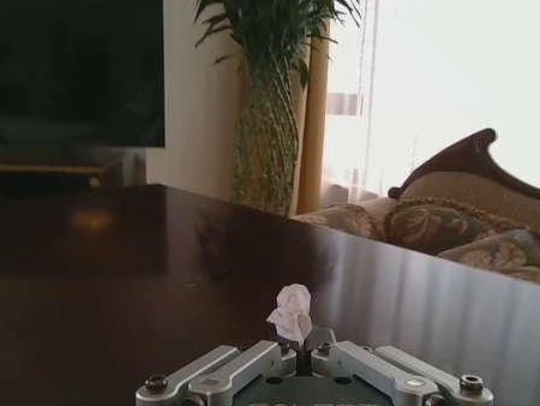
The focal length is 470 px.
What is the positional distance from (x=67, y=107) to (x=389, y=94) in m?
1.610

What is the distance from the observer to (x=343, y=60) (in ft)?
8.738

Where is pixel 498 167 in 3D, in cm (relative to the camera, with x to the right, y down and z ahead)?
(78.0, -12.0, 159.6)

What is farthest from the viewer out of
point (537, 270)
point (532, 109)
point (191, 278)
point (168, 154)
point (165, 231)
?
point (168, 154)

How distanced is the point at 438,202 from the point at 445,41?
1.063 meters

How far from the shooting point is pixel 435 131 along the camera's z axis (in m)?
2.313

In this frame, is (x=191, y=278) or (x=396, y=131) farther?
(x=396, y=131)

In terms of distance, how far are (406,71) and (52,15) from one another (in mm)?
1710

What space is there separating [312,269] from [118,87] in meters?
2.091

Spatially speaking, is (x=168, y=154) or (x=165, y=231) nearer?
(x=165, y=231)

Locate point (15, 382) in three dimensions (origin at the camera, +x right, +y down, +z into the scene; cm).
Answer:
(-15.7, 11.1, 28.4)

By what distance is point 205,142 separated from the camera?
2.893m

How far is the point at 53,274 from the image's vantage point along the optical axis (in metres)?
0.448

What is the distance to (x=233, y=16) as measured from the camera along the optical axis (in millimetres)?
2037

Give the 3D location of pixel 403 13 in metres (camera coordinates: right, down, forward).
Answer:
(0.664, -0.935, 2.364)

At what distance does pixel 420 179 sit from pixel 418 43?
0.906 m

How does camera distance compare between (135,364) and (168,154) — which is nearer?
(135,364)

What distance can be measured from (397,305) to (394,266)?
96 mm

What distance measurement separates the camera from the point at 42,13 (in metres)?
2.207

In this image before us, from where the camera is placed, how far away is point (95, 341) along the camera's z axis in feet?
1.083

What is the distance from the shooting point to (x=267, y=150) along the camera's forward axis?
2.167 m

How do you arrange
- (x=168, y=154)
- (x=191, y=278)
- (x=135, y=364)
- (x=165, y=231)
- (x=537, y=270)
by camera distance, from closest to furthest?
(x=135, y=364) → (x=191, y=278) → (x=165, y=231) → (x=537, y=270) → (x=168, y=154)

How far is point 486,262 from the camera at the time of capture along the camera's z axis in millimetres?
1260
